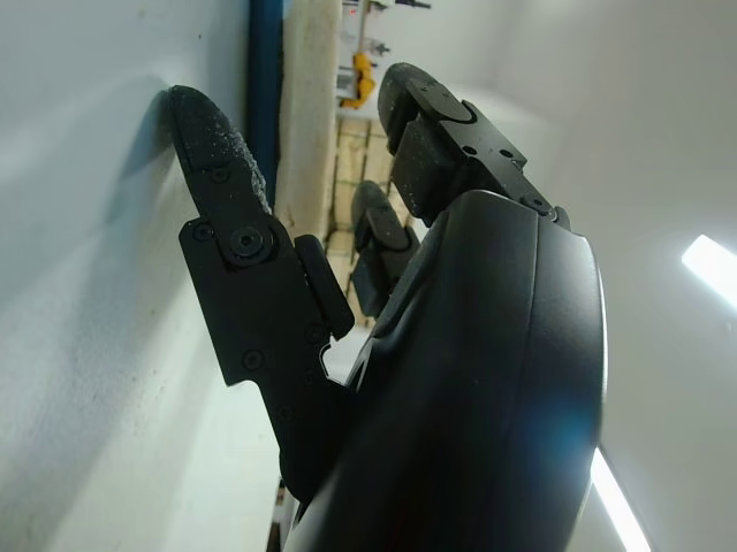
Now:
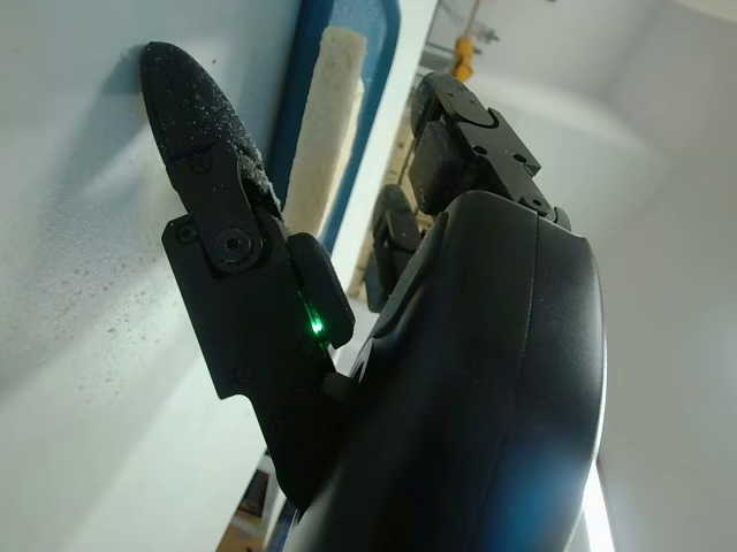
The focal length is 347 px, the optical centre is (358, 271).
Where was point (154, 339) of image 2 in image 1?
[185, 332]
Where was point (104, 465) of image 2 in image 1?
[160, 478]
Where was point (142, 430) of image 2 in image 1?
[185, 440]
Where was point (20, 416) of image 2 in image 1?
[91, 405]
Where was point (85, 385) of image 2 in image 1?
[139, 377]
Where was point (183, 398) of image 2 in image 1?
[212, 406]
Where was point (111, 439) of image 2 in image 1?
[162, 447]
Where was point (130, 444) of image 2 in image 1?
[177, 456]
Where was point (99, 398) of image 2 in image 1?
[150, 394]
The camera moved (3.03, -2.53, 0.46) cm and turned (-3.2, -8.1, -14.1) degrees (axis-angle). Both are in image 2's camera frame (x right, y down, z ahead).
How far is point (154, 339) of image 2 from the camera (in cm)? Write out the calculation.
Same point in image 1: (185, 332)
Lens distortion: small
With the camera's turn undone = (185, 332) rotated by (3.2, 8.1, 14.1) degrees = (236, 274)
Disparity in x = 236 − 154 = 82 px
Pixels from centre = 236 − 358 = -122 px
Depth = (focal length × move right − pixels from centre × move ahead) ÷ disparity = (347 × 3.03 − (-122) × 0.46) ÷ 82 = (1051.41 − (-56.12)) ÷ 82 = 1107.53 ÷ 82 = 13.5 cm
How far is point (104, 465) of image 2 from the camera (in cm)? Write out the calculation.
Same point in image 1: (160, 478)
Lens distortion: small
With the camera's turn undone = (160, 478) rotated by (3.2, 8.1, 14.1) degrees = (188, 396)
Disparity in x = 188 − 104 = 84 px
Pixels from centre = 188 − 358 = -170 px
Depth = (focal length × move right − pixels from centre × move ahead) ÷ disparity = (347 × 3.03 − (-170) × 0.46) ÷ 84 = (1051.41 − (-78.2)) ÷ 84 = 1129.61 ÷ 84 = 13.4 cm
